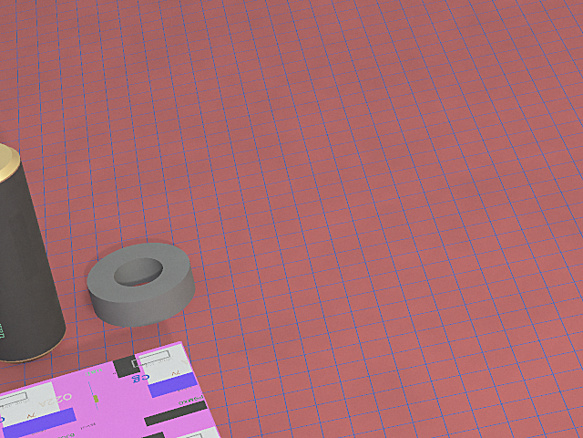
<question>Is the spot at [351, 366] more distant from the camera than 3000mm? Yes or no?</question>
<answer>No</answer>
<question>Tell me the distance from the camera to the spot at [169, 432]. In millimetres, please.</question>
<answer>1066</answer>
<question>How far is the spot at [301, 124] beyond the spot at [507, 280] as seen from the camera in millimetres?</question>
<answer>206</answer>
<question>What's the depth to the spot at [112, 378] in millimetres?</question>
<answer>1116</answer>
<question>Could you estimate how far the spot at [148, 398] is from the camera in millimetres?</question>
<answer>1095</answer>
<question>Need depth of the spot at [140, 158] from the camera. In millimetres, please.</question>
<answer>1439</answer>
